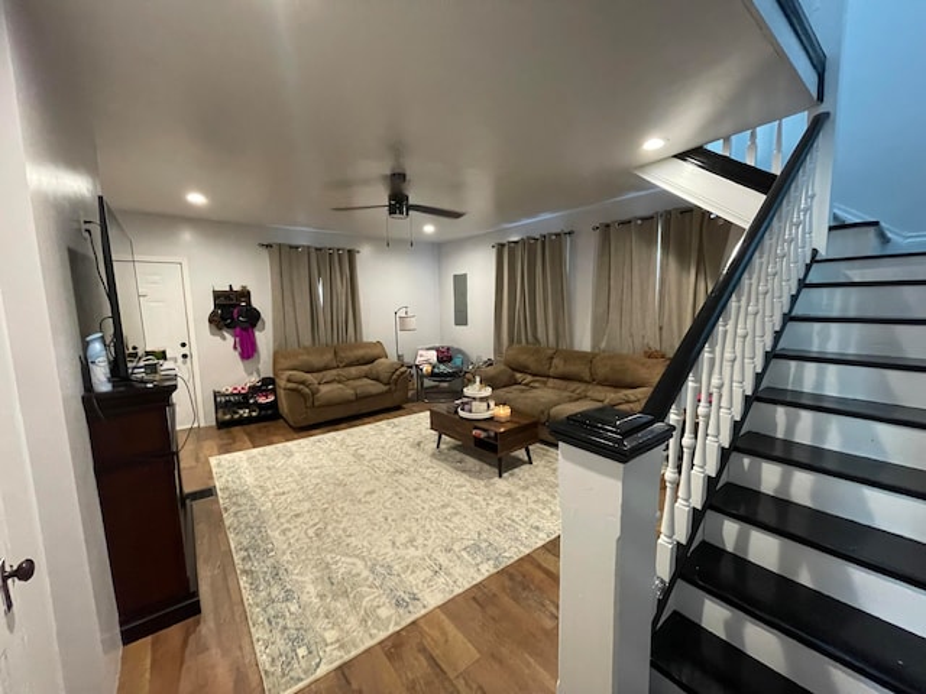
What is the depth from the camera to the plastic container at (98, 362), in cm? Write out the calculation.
Edge pixels: (93, 333), (104, 392)
Real size across the view: about 25.4 cm
Apparent size = sqrt((104 - 93)^2 + (392 - 333)^2) = 60 px
Focal length: about 380 px
Distance = focal length * real size / apparent size = 380 * 25.4 / 60 = 160.9 cm
